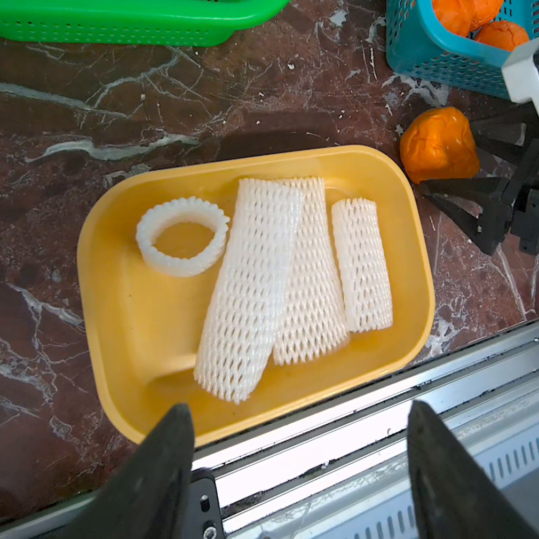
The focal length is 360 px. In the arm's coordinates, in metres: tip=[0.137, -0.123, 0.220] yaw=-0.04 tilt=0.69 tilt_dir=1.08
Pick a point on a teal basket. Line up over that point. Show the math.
Teal basket: pixel (419, 61)
Spot straight below the gripper: (219, 333)
Error right in the image ≈ 0.177 m
Error up in the image ≈ 0.220 m
Image right, in the arm's axes = (cos(yaw), sin(yaw)) = (cos(-0.04), sin(-0.04)) = (0.999, -0.040)
Image up, in the arm's axes = (-sin(yaw), cos(yaw)) = (0.040, 0.999)
Move = error right × image right + error up × image up = 0.177 × (0.999, -0.040) + 0.220 × (0.040, 0.999) = (0.186, 0.213) m
Goal = tip + move = (0.137, -0.123) + (0.186, 0.213) = (0.323, 0.090) m
Distance to move = √(0.186² + 0.213²) = 0.283 m
Lined up to begin with (within 0.02 m)? 0.283 ≥ 0.02, so no
